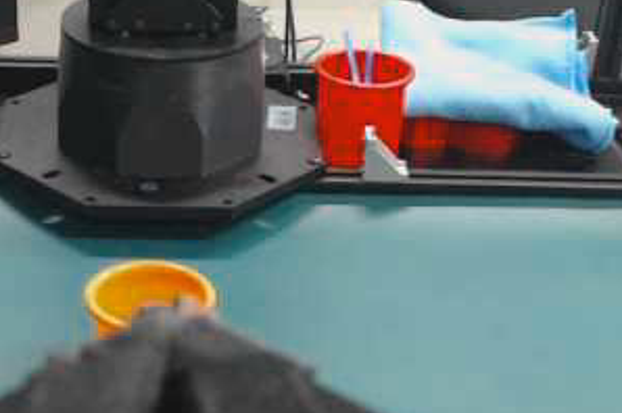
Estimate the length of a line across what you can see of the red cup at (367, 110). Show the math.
Real span ≈ 5.5 cm
Edges: (316, 110), (403, 110)
Apparent span = 403 − 316 = 87 px
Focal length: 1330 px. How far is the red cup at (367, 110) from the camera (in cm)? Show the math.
Depth = focal length × real span / apparent span = 1330 × 5.5 / 87 = 84.1 cm
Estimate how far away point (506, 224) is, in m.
0.811
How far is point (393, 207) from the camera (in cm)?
83.0
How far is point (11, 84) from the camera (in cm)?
98.1
